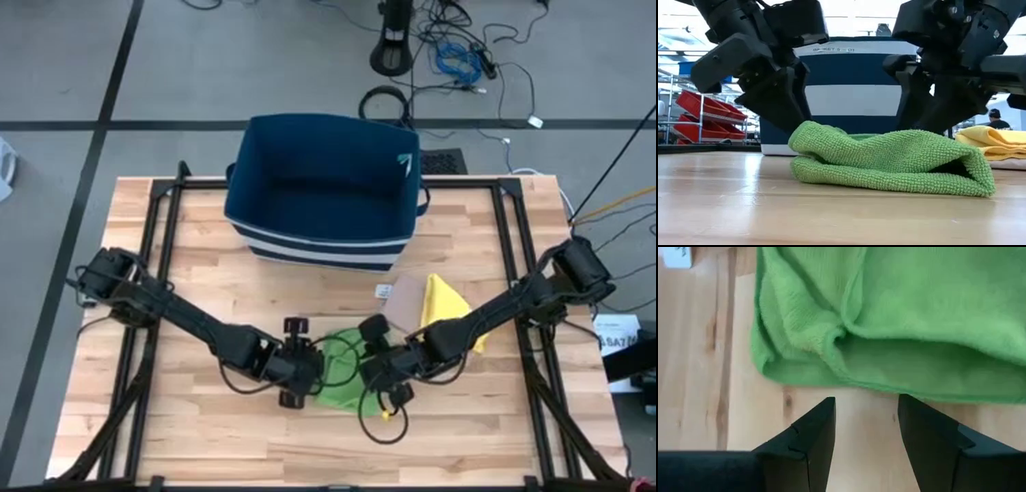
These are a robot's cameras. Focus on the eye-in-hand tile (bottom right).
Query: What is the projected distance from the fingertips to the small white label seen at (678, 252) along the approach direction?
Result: 5.4 inches or so.
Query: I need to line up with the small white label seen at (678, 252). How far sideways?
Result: Something like 6.6 inches left.
